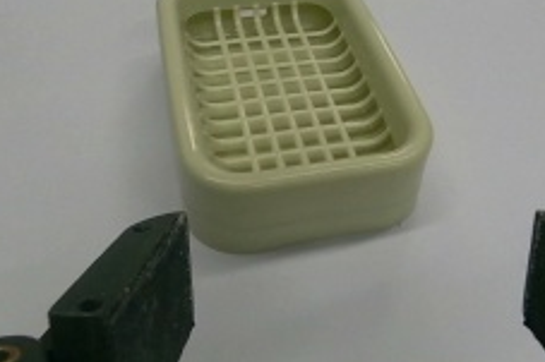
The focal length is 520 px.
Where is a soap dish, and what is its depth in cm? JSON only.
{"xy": [291, 101], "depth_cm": 20.2}
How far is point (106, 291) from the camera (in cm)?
7.2
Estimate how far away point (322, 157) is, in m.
0.182
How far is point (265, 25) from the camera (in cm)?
23.5
